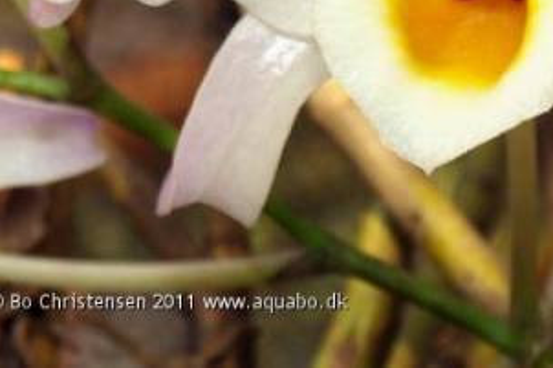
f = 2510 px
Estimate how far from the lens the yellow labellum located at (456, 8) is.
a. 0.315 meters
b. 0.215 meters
b
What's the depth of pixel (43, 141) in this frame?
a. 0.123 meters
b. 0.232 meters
b
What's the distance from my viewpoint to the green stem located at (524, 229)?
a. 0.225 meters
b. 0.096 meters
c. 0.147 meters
a
